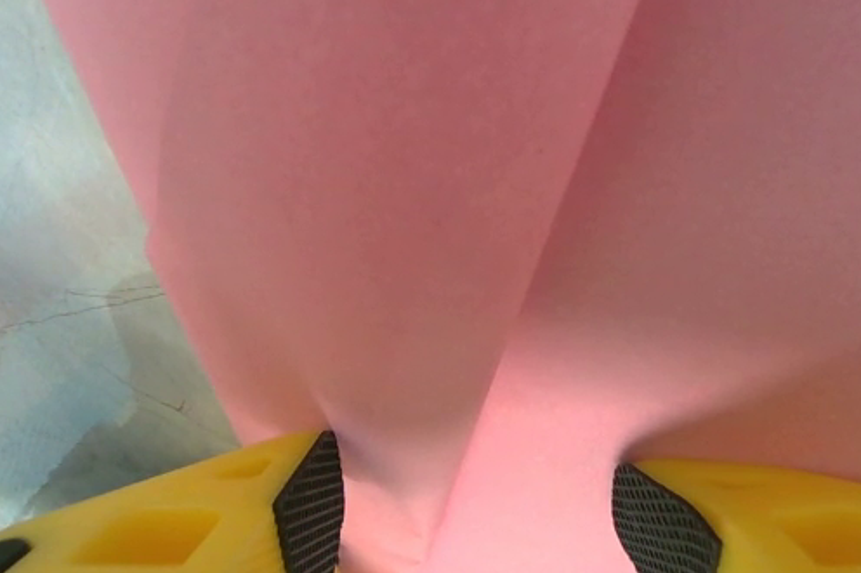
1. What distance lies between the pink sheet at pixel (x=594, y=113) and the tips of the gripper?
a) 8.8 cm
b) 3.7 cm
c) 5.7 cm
c
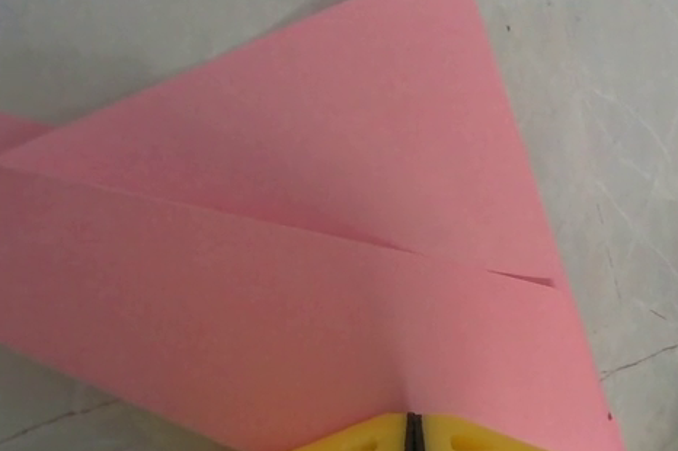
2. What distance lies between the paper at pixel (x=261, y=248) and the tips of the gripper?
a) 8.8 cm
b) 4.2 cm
b
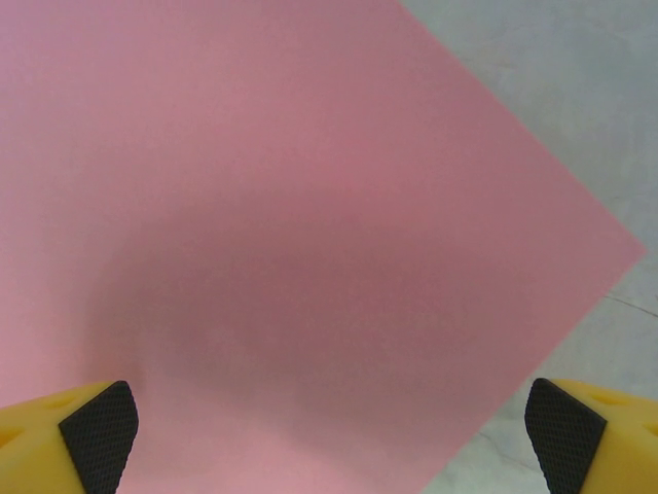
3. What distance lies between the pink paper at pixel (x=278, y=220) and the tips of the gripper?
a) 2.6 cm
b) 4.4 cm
b
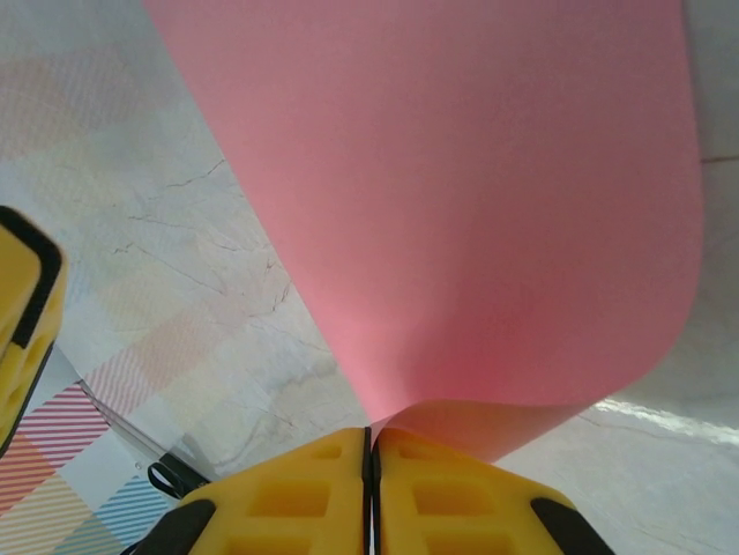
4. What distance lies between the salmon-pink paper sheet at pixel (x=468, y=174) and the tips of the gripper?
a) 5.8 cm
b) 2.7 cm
a
